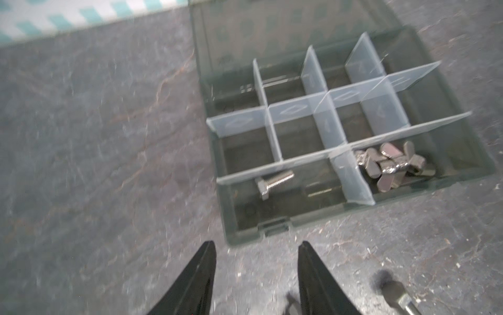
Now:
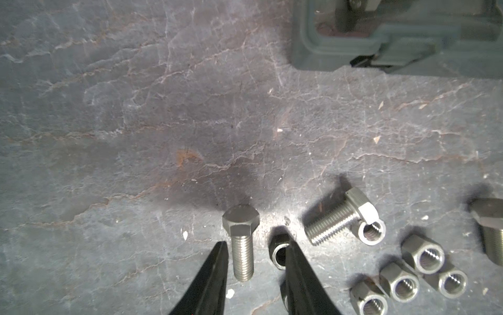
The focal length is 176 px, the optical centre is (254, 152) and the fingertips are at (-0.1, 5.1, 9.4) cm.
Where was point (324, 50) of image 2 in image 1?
[241, 236]
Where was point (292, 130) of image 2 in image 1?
[247, 271]
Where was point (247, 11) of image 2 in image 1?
[207, 211]
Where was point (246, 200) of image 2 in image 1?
out of view
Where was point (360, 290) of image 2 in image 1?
out of view
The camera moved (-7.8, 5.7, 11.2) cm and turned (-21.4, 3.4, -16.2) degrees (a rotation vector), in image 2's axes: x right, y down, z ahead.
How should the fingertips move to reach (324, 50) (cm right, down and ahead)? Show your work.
Match in image 1: (241, 236)
Lens distortion: small, but non-square pixels can throw off triangulation
Depth ≈ 8.7 cm
Right of the camera ≈ 3.4 cm
Down from the camera ≈ -4.7 cm
From the fingertips = (right, down, depth) - fingertips = (3.4, -4.7, 8.7) - (-0.1, 5.1, 9.4) = (3.5, -9.8, -0.7) cm
Between the fingers? no
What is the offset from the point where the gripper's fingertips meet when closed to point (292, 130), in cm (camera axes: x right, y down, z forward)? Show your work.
Match in image 1: (247, 271)
Lens distortion: small
Corrected for the turn = (247, 271) rotated by (21.4, -3.4, 16.2) degrees = (218, 186)
Parallax in x = 218 - 292 = -74 px
Pixels from centre = 218 - 254 = -36 px
Depth = (focal length × move right - pixels from centre × move ahead) / parallax = (176 × (-7.8) - (-36) × 11.2) / (-74) = (-1372.8 - (-403.2)) / (-74) = -969.6 / (-74) = 13.1 cm
Right of the camera = (x - centre x) × depth / focal length = (292 - 254) × 13.1 / 176 = 2.8 cm
Down from the camera = (y - centre y) × depth / focal length = (130 - 152) × 13.1 / 176 = -1.6 cm
From the fingertips = (right, down, depth) - fingertips = (2.8, -1.6, 13.1) - (-0.1, 5.1, 9.4) = (2.9, -6.7, 3.7) cm
Between the fingers? no
